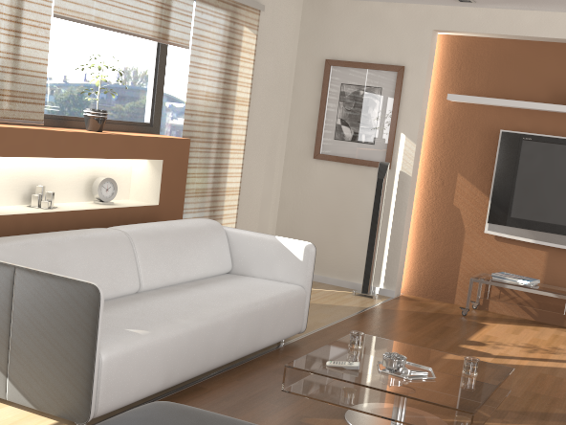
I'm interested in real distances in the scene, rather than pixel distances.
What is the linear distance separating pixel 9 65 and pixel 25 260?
1211mm

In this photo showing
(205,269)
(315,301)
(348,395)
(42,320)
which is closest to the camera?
(42,320)

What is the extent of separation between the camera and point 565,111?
6.80 meters

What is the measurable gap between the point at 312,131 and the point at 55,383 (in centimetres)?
453

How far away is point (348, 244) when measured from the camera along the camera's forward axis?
299 inches

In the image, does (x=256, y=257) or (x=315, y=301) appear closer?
(x=256, y=257)

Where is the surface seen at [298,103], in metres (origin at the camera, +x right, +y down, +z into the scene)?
(0.14, -0.98, 7.76)

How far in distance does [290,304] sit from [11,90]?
2.04m

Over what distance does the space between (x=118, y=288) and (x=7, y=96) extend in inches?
47.0

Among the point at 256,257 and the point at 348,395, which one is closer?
the point at 348,395

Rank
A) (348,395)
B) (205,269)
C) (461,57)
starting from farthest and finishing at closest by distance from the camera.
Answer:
1. (461,57)
2. (205,269)
3. (348,395)

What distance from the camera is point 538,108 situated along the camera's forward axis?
6.89m

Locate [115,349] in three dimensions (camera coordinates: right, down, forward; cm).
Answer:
(-73, 59, 365)

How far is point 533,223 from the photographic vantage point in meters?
7.05

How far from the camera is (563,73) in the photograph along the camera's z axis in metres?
6.98

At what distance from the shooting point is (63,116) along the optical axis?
17.7 ft

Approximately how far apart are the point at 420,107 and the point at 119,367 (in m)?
4.34

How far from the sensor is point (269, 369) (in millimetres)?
4854

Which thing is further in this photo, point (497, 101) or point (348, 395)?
point (497, 101)

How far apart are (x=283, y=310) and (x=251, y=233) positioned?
27.5 inches

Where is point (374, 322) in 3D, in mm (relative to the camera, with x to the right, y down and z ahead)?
(691, 829, 6374)

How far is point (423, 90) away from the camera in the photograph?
7245mm

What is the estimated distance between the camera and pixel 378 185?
7.21 meters
